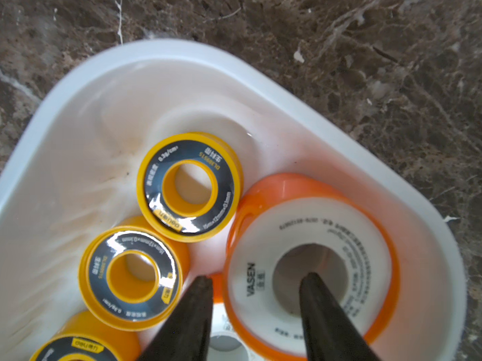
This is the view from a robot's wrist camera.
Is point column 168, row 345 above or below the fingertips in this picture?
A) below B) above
A

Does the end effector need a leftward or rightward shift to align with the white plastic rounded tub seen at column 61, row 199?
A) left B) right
A

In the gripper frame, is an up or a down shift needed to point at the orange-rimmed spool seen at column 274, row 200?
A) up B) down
A

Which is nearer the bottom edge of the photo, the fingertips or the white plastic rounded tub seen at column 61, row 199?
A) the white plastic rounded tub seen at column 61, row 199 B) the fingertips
B

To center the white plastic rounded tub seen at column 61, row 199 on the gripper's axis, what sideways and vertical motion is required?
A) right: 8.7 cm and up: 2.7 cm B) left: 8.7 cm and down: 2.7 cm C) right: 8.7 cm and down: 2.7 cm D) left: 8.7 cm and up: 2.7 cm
D

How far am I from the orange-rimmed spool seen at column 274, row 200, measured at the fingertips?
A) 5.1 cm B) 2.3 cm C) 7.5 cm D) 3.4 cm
D

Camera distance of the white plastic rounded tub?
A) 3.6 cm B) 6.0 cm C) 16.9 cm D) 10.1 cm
D

